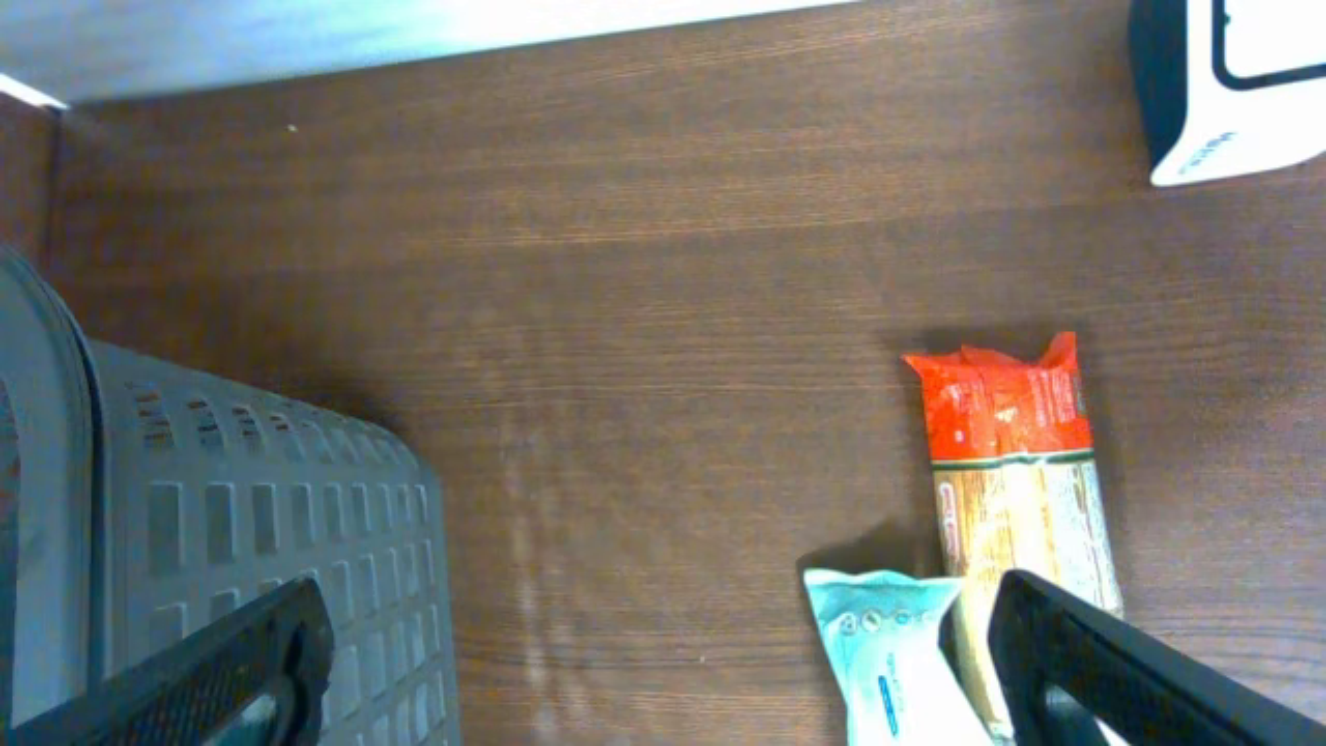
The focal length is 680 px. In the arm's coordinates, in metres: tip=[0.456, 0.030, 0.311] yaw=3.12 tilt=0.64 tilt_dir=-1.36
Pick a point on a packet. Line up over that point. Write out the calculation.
Packet: pixel (877, 610)
Spot straight below the gripper: (752, 514)
Error right in the image ~ 0.068 m
Error up in the image ~ -0.050 m
Image right, in the arm's axes = (cos(yaw), sin(yaw)) = (cos(3.12), sin(3.12)) = (-1.000, 0.022)
Image up, in the arm's axes = (-sin(yaw), cos(yaw)) = (-0.022, -1.000)
Move = error right * image right + error up * image up = 0.068 * (-1.000, 0.022) + (-0.050) * (-0.022, -1.000) = (-0.067, 0.051) m
Goal = tip + move = (0.456, 0.030) + (-0.067, 0.051) = (0.389, 0.081) m
Length of the move = sqrt((-0.067)**2 + 0.051**2) = 0.084 m
Lined up already (within 0.02 m)? 0.084 >= 0.02, so no
